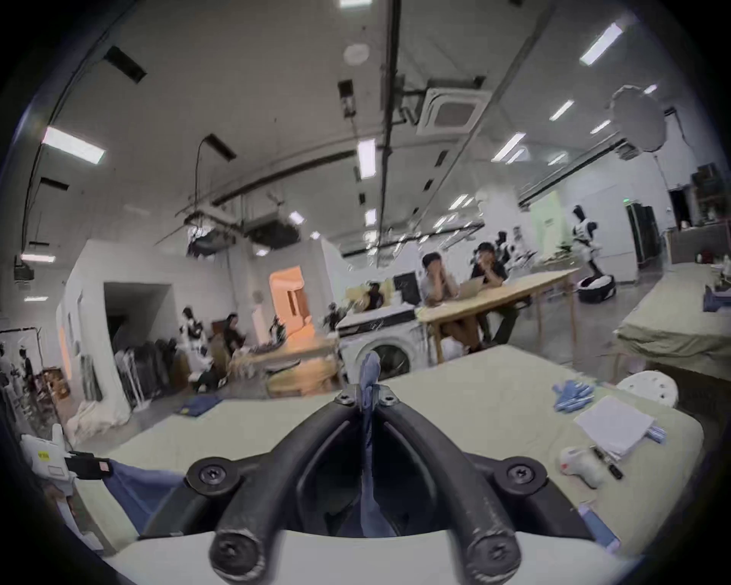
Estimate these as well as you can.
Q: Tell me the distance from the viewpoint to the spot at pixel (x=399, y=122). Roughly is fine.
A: About 289 centimetres.
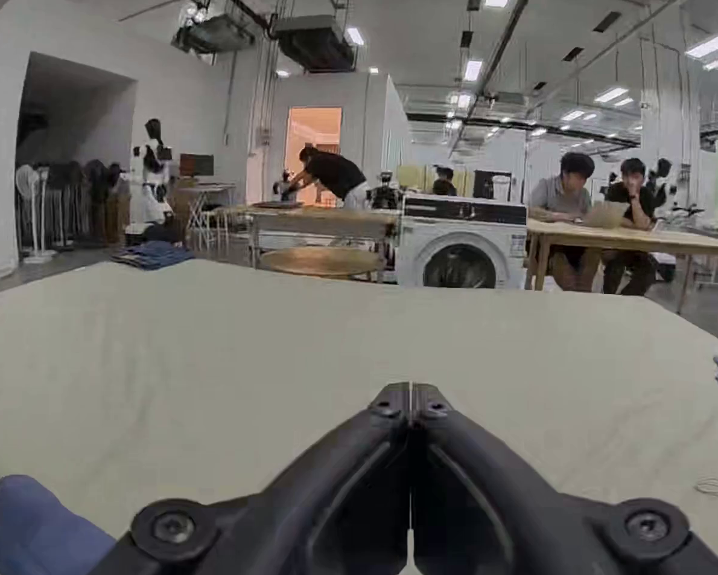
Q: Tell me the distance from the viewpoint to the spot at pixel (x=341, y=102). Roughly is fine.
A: About 592 centimetres.
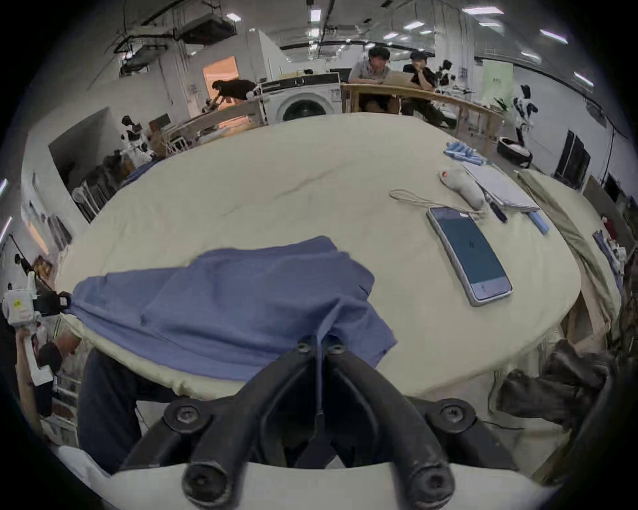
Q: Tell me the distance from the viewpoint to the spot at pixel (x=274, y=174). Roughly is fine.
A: About 39 centimetres.
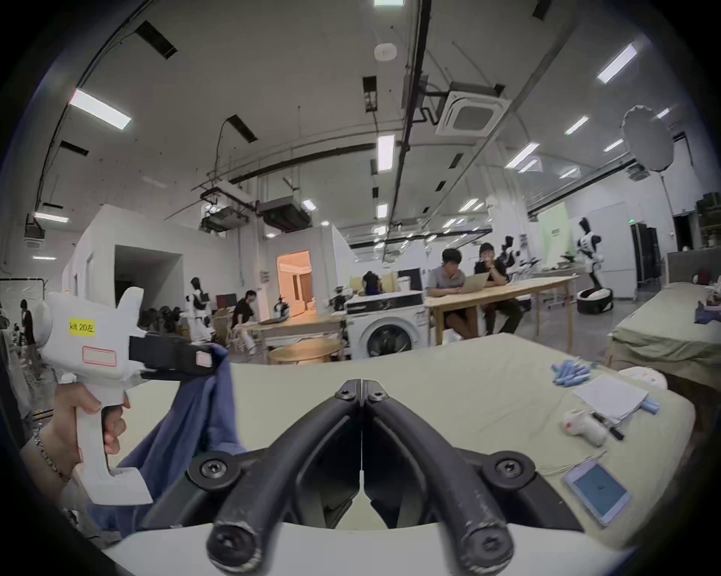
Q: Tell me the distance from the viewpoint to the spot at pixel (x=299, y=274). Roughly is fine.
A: About 672 centimetres.
